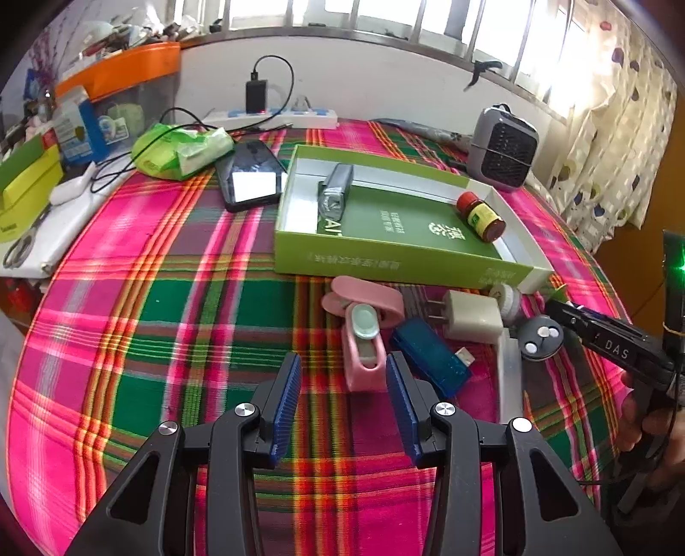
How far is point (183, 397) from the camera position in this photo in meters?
0.117

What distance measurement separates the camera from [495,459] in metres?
0.062

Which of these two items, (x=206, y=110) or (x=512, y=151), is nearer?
(x=512, y=151)

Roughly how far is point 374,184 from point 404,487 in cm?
26.6

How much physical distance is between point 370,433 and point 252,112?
50.6 centimetres

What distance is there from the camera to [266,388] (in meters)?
0.088

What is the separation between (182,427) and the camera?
0.064 meters

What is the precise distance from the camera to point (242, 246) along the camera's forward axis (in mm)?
194

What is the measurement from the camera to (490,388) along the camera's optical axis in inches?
5.65

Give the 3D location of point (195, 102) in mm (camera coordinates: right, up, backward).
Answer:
(-338, 436, -420)

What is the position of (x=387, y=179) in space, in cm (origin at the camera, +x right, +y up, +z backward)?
(5.0, 12.0, -26.4)

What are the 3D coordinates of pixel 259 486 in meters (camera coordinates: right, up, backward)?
(-0.039, -0.093, -0.096)

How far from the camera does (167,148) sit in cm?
22.5

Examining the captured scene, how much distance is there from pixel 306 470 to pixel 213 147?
1.036ft

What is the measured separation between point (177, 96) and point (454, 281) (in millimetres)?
678

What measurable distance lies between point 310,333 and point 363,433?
6.6cm

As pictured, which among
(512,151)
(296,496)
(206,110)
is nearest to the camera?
(296,496)

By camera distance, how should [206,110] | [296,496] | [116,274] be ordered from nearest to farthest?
1. [296,496]
2. [116,274]
3. [206,110]

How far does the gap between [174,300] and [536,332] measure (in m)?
0.264

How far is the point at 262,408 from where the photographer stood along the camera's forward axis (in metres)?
0.078

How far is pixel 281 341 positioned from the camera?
0.149 meters

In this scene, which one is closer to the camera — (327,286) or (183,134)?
(327,286)

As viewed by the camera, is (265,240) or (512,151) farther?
(512,151)
